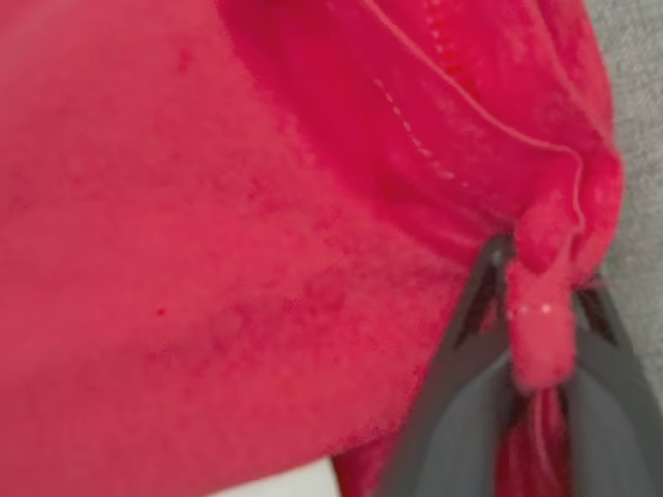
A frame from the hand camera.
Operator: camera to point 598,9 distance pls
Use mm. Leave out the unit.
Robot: 97
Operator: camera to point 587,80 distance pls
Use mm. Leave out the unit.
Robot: 80
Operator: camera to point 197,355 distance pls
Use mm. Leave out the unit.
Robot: 100
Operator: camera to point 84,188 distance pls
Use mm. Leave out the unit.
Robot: 108
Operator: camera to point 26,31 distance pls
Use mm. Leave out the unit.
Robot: 118
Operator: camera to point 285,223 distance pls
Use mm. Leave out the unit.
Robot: 98
